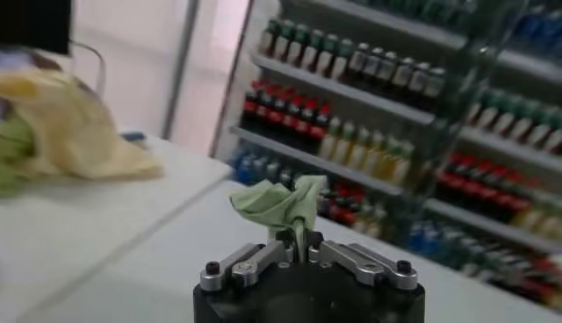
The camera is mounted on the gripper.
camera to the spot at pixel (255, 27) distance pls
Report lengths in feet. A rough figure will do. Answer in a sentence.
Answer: The camera is 4 feet from the spot at pixel (255, 27).
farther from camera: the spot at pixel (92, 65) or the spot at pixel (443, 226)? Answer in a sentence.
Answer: My answer is the spot at pixel (92, 65).
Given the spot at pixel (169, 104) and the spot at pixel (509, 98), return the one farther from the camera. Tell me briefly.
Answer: The spot at pixel (169, 104), I'd say.
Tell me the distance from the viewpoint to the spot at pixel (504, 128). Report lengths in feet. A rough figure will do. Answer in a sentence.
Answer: I'd estimate 4 feet.
